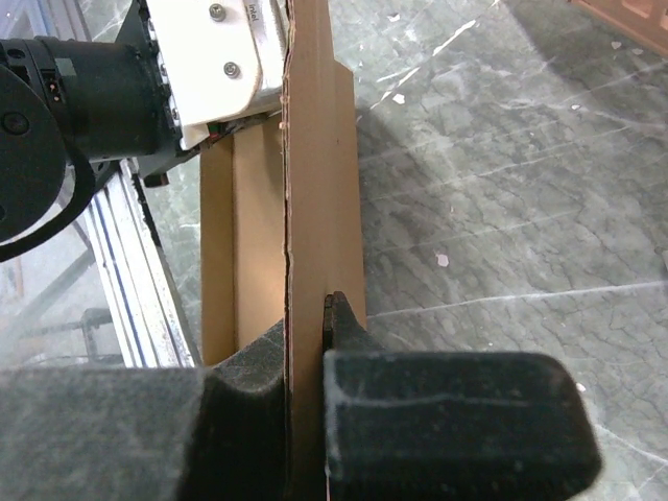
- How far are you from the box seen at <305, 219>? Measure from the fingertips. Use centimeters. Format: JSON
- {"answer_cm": 5.7}
